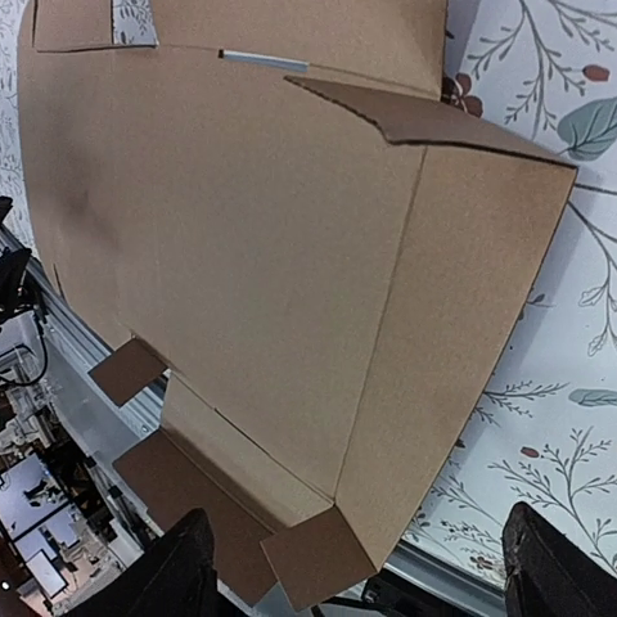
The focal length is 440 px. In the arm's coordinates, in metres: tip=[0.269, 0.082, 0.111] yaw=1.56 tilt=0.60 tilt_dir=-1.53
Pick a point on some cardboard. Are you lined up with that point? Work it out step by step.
Cardboard: at (320, 241)
Where the gripper would land, going straight down: (484, 362)
Offset right in the picture ≈ -0.085 m
Offset up in the picture ≈ 0.028 m
Picture right, in the arm's axes = (cos(yaw), sin(yaw)) = (cos(1.56), sin(1.56)) = (0.011, 1.000)
Picture up, in the arm's axes = (-sin(yaw), cos(yaw)) = (-1.000, 0.011)
Move = offset right * picture right + offset up * picture up = -0.085 * (0.011, 1.000) + 0.028 * (-1.000, 0.011) = (-0.029, -0.085) m
Goal = tip + move = (0.269, 0.082) + (-0.029, -0.085) = (0.240, -0.003) m
Distance to move = sqrt((-0.029)^2 + (-0.085)^2) = 0.090 m
Lined up (within 0.02 m)? 0.090 >= 0.02, so no
